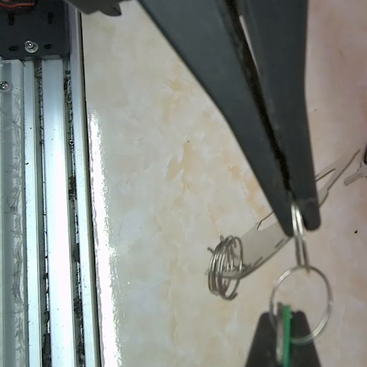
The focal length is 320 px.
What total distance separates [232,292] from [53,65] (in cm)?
32.6

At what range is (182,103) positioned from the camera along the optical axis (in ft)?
1.330

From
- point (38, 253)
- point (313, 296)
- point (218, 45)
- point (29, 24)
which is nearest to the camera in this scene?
point (218, 45)

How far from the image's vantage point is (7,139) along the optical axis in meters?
0.415

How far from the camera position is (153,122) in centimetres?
40.6

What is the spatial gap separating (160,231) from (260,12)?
1.110ft

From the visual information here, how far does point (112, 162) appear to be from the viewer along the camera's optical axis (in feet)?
1.324

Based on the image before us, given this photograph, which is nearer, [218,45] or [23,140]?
[218,45]

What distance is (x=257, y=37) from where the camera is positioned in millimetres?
64

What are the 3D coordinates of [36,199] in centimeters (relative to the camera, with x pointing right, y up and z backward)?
(-14.7, -1.3, -40.5)

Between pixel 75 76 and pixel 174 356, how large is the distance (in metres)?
0.317

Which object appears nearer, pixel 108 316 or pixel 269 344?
pixel 269 344

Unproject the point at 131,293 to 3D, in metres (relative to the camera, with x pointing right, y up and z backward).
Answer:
(-0.048, -0.109, -0.383)

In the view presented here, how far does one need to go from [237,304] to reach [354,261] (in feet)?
0.490

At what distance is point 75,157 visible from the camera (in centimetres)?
40.9

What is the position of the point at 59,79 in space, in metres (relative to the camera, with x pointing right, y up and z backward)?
(-0.137, 0.117, -0.423)

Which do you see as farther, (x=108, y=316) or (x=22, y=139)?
(x=22, y=139)

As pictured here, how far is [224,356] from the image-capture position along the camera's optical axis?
0.363 meters

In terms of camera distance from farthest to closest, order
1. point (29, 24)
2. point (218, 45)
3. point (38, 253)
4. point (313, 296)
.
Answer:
point (29, 24), point (38, 253), point (313, 296), point (218, 45)

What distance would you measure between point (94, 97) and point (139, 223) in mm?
150

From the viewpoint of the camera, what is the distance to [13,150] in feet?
1.354

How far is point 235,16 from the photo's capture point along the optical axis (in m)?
0.067

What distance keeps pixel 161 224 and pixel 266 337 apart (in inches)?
12.18
